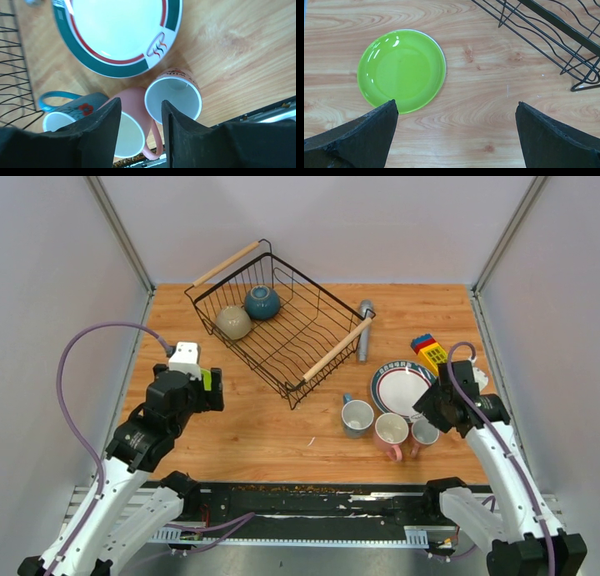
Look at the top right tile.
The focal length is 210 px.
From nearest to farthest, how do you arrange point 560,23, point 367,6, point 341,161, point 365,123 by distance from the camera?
1. point 341,161
2. point 365,123
3. point 560,23
4. point 367,6

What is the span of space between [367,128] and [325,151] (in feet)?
0.102

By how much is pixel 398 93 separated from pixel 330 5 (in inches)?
9.47

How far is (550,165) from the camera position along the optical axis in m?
0.094

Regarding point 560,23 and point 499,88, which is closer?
point 560,23

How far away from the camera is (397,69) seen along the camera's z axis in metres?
0.375

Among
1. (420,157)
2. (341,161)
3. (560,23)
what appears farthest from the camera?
(420,157)

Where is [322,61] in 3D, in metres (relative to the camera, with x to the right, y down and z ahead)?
(-0.245, -0.042, 0.395)

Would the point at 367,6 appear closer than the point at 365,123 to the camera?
No

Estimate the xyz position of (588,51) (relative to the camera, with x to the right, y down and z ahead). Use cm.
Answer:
(25.2, -5.9, 36.8)

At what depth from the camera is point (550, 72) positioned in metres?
0.366

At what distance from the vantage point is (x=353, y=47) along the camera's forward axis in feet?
1.304

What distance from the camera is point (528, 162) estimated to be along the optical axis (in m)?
0.124

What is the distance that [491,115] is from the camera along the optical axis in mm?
357

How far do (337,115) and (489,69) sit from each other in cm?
28.4

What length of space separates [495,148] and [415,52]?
8.66 inches

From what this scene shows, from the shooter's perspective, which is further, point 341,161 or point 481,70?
point 481,70

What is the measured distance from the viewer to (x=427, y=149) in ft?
1.151

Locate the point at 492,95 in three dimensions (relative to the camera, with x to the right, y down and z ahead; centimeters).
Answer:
(7.2, 2.0, 36.4)

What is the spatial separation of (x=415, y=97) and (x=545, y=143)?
28.3 cm

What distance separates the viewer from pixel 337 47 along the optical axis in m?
0.400

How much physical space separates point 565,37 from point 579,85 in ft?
0.299

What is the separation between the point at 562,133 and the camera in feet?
0.291
